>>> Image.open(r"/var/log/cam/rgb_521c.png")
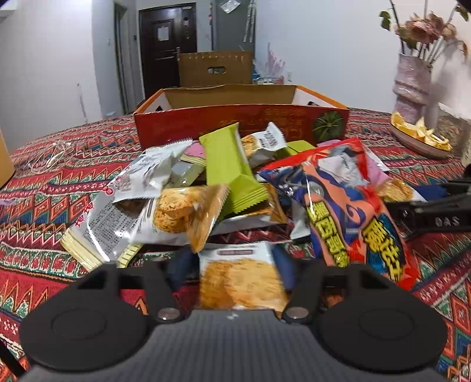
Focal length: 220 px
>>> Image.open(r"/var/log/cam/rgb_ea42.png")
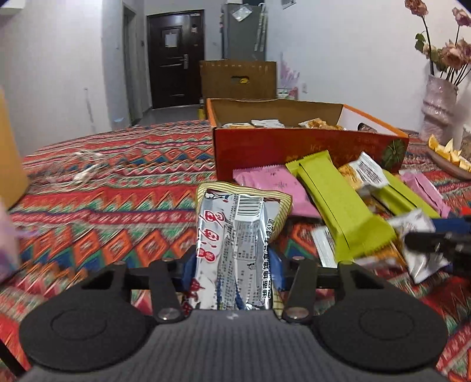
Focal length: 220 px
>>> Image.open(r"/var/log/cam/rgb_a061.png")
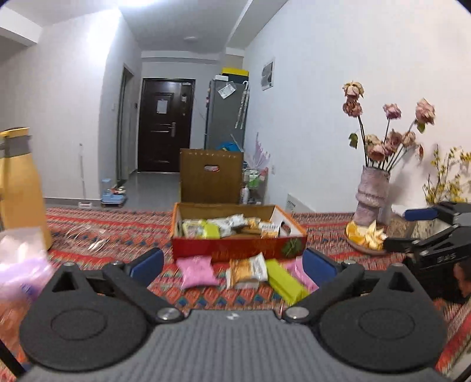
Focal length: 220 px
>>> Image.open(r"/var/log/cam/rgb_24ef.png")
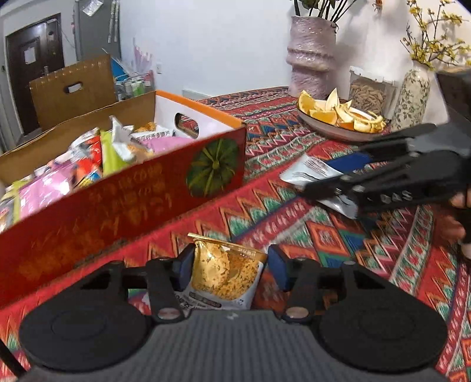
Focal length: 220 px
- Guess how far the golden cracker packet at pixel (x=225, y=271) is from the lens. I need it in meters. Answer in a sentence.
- The golden cracker packet at pixel (x=225, y=271) appears at a camera distance of 0.132 m.
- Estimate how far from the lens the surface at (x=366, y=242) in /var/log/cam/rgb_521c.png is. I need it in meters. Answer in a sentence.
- Seen from the camera, the surface at (x=366, y=242) in /var/log/cam/rgb_521c.png lies at a depth of 0.130 m.
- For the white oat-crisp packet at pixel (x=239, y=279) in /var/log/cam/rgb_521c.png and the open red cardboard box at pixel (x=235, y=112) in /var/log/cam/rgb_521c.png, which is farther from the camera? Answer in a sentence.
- In terms of distance to the camera, between the white oat-crisp packet at pixel (x=239, y=279) in /var/log/cam/rgb_521c.png and the open red cardboard box at pixel (x=235, y=112) in /var/log/cam/rgb_521c.png the larger belongs to the open red cardboard box.
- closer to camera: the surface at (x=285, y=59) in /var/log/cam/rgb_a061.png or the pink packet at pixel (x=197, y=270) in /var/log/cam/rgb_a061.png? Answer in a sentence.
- Between the surface at (x=285, y=59) in /var/log/cam/rgb_a061.png and the pink packet at pixel (x=197, y=270) in /var/log/cam/rgb_a061.png, the lens is nearest to the pink packet at pixel (x=197, y=270) in /var/log/cam/rgb_a061.png.
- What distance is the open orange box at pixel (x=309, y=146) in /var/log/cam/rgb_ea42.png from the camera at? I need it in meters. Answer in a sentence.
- The camera is separated from the open orange box at pixel (x=309, y=146) in /var/log/cam/rgb_ea42.png by 0.263 m.
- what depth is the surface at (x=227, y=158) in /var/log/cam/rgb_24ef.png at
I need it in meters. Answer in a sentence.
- Looking through the camera, the surface at (x=227, y=158) in /var/log/cam/rgb_24ef.png is about 0.201 m away.
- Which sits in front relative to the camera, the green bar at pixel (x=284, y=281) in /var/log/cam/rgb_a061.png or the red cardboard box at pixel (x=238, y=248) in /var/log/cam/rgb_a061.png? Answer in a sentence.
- Between the red cardboard box at pixel (x=238, y=248) in /var/log/cam/rgb_a061.png and the green bar at pixel (x=284, y=281) in /var/log/cam/rgb_a061.png, the nearer to the camera turns out to be the green bar.
